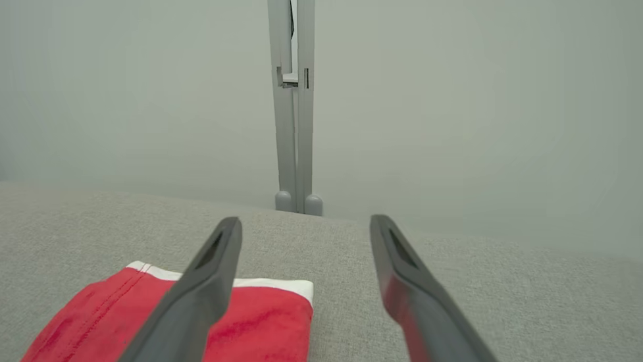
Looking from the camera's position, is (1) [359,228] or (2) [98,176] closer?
(1) [359,228]

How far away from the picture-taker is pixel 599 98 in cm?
53.8

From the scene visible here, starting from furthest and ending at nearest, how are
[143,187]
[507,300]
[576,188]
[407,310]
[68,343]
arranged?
[143,187] > [576,188] > [507,300] > [68,343] > [407,310]

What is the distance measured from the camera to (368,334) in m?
0.249

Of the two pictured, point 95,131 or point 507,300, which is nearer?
point 507,300

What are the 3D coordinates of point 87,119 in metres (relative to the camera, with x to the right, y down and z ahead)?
(-0.569, -0.151, 0.744)

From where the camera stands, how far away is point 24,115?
78.0 centimetres

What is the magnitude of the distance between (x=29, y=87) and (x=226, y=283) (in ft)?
3.246

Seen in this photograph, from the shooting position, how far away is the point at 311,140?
0.663 m

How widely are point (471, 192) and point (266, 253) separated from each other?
468 millimetres

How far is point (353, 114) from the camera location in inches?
24.45

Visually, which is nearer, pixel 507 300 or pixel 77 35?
pixel 507 300

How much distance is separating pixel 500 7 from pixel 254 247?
498mm

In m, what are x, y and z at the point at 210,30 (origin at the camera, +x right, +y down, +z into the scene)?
(-0.207, -0.281, 0.602)

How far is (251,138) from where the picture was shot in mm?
686

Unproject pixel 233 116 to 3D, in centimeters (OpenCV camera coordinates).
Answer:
(-18.3, -13.5, 67.1)

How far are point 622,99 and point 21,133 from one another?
4.328ft

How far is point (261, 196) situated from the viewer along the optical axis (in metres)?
0.749

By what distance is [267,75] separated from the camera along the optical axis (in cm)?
62.1

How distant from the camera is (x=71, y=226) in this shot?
0.361m

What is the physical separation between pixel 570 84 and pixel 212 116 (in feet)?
2.091

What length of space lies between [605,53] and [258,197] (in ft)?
2.161

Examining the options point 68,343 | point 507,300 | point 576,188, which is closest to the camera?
point 68,343
